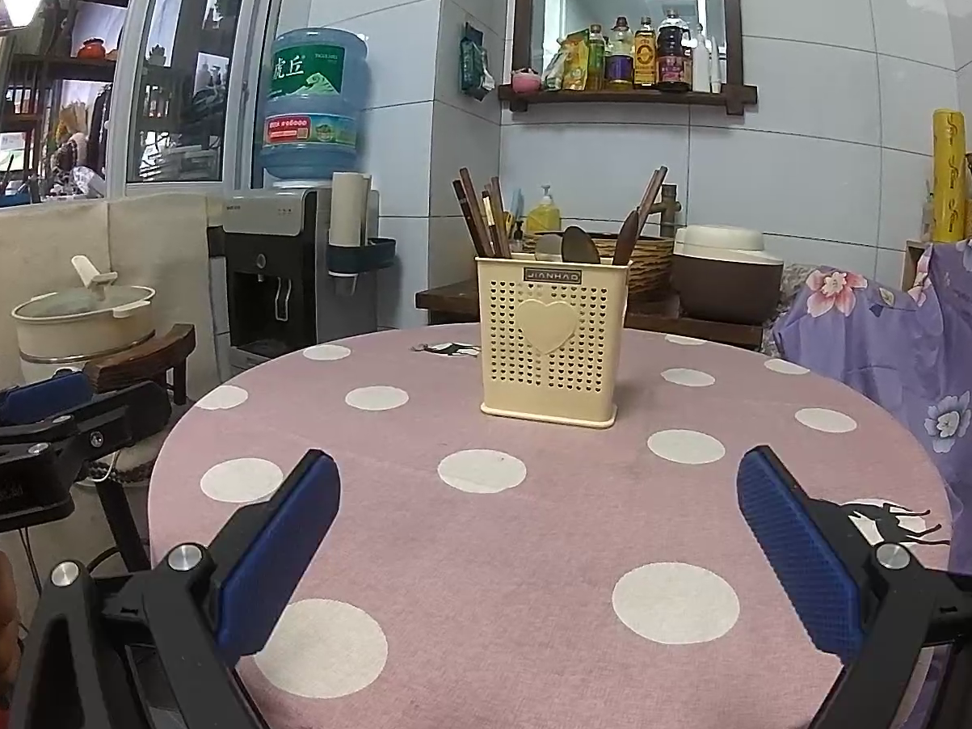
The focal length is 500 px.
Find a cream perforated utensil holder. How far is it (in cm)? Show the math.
Location: (548, 318)
Edges: (537, 419), (553, 262)
Size in the image = sqrt((553 - 537)^2 + (419 - 262)^2) = 158 px
Physical size: about 15.3 cm
Distance = focal length * physical size / size in the image = 500 * 15.3 / 158 = 48.4 cm
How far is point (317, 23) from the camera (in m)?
1.233
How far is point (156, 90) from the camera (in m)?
0.934
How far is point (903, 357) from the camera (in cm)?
78.9
